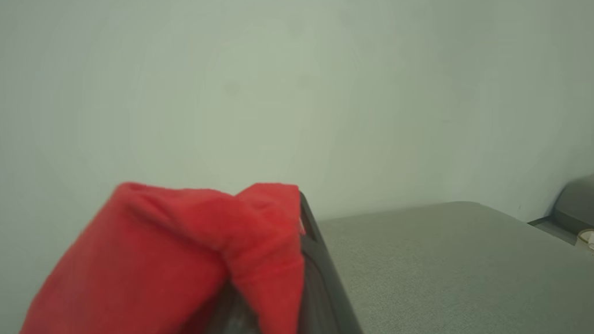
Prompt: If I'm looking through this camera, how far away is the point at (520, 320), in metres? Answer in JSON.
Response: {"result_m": 0.358}

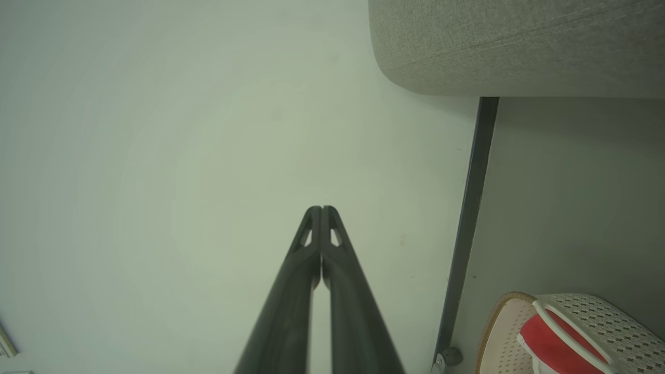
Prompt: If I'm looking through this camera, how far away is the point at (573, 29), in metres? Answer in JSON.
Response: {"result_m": 0.125}

